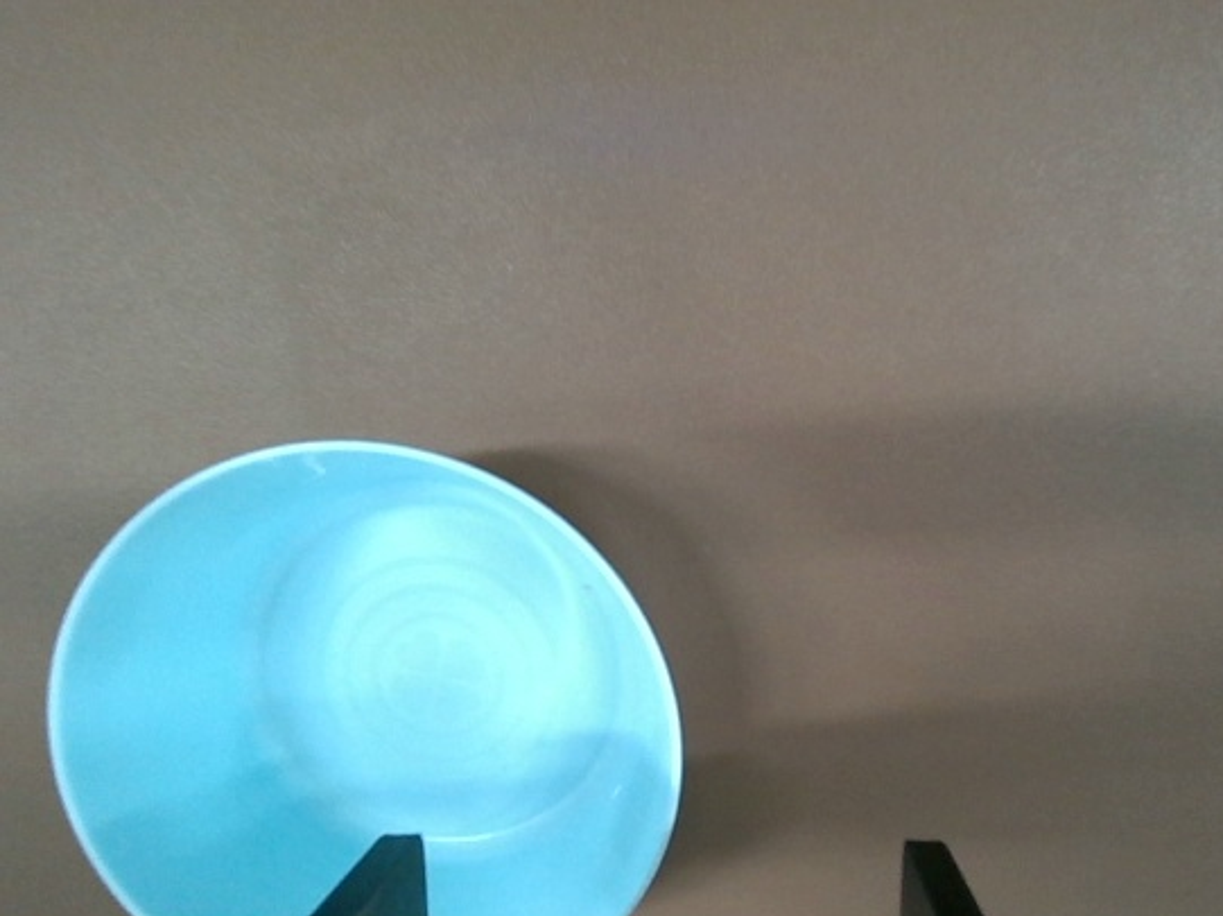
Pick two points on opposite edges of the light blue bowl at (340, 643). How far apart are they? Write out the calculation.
Actual span ~ 11.8 cm
Edge pixels: (62, 632), (674, 818)
Span in pixels = sqrt((674 - 62)**2 + (818 - 632)**2) = 640 px
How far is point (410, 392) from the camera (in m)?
0.195
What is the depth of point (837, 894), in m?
0.218
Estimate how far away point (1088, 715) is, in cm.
20.9
